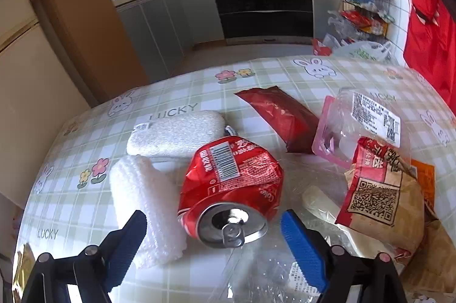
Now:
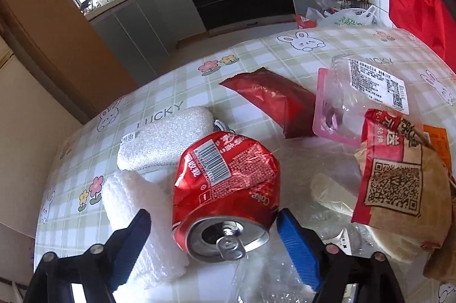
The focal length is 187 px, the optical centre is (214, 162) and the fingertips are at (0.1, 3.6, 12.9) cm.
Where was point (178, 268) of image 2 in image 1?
[177, 250]
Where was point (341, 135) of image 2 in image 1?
[336, 157]
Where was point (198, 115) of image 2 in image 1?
[212, 119]
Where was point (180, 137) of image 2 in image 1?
[192, 135]
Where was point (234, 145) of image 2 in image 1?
[246, 150]
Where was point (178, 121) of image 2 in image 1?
[192, 120]
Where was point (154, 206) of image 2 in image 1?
[162, 193]
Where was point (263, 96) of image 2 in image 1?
[273, 112]
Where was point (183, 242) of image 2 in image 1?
[193, 224]
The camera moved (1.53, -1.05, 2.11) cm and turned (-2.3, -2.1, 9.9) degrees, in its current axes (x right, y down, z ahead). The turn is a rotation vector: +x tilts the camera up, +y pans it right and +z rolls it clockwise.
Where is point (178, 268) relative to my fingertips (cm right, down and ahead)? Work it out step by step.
Same point in image 1: (177, 250)
Lens distortion: too large to triangulate
Estimated depth ≈ 13.9 cm
Right of the camera ≈ -3.1 cm
Down from the camera ≈ 9.1 cm
Offset = (right, down, depth) - fingertips = (-3.1, 9.1, 13.9) - (0.1, 3.6, 12.9) = (-3.2, 5.5, 1.0) cm
Is that point where the fingertips would close? no
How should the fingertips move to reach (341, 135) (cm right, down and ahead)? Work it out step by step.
Same point in image 1: (336, 157)
Lens distortion: too large to triangulate
Estimated depth ≈ 15.2 cm
Right of the camera ≈ 12.6 cm
Down from the camera ≈ -2.7 cm
Offset = (right, down, depth) - fingertips = (12.6, -2.7, 15.2) - (0.1, 3.6, 12.9) = (12.5, -6.3, 2.3) cm
Is that point where the fingertips would close? no
